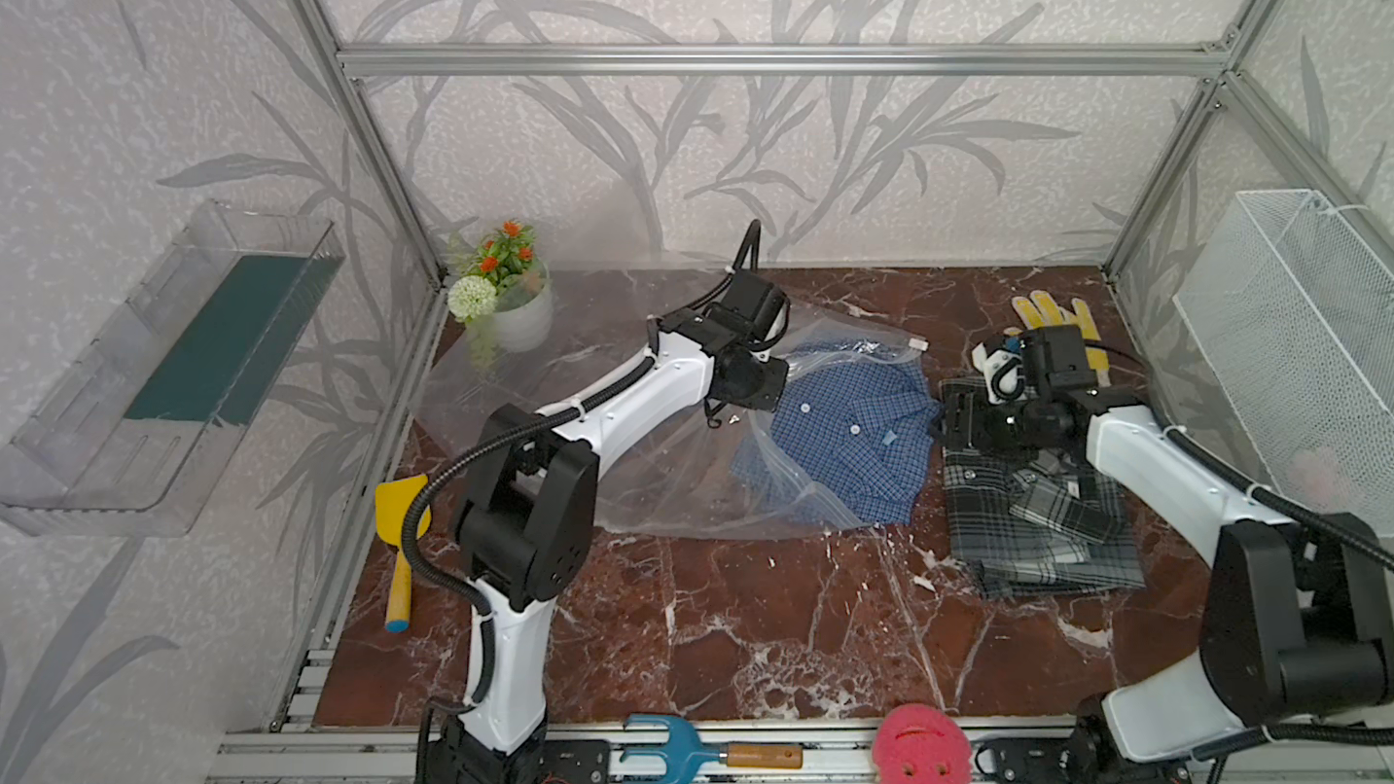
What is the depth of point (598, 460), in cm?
51.7
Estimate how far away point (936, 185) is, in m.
1.155
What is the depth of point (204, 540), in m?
0.760
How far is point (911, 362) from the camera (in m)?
1.025
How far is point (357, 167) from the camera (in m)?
1.048
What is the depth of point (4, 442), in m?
0.552
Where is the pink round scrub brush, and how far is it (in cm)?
(922, 756), 73.3 cm
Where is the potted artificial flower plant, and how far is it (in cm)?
(506, 302), 100.7 cm
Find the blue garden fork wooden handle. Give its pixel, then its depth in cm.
(688, 757), 74.5 cm
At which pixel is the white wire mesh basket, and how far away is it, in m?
(1374, 395), 0.627 m
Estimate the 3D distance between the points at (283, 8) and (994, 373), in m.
0.967
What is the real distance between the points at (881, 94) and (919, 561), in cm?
64.2
